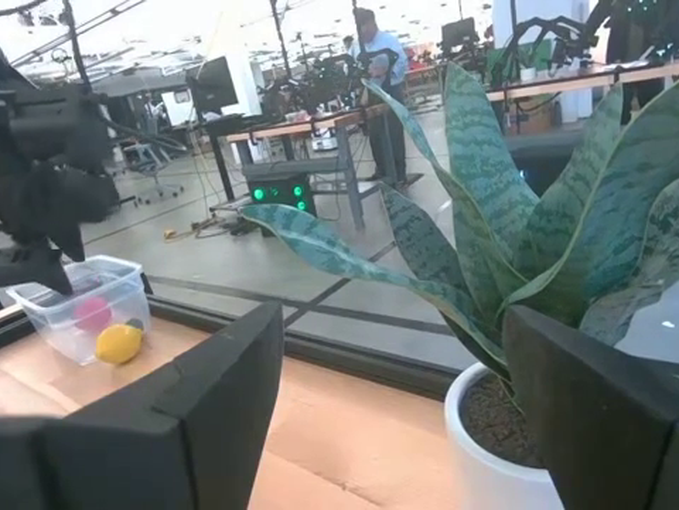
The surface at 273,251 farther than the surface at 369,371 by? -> The camera's distance to the surface at 273,251 is greater than its distance to the surface at 369,371 by 3.05 meters.
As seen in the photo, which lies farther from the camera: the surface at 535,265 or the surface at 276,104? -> Between the surface at 535,265 and the surface at 276,104, the one lying at greater depth is the surface at 276,104.
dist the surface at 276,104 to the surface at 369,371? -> A string stretched from the surface at 276,104 to the surface at 369,371 would measure 3.52 meters.
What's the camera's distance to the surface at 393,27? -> Relative to the camera, the surface at 393,27 sits at a depth of 3.90 meters.
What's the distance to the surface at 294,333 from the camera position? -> Seen from the camera, the surface at 294,333 lies at a depth of 0.48 meters.
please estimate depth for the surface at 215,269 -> From where the picture was taken, the surface at 215,269 is about 3.33 meters away.
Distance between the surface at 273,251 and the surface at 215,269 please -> Going straight from the surface at 273,251 to the surface at 215,269 covers 0.44 meters.
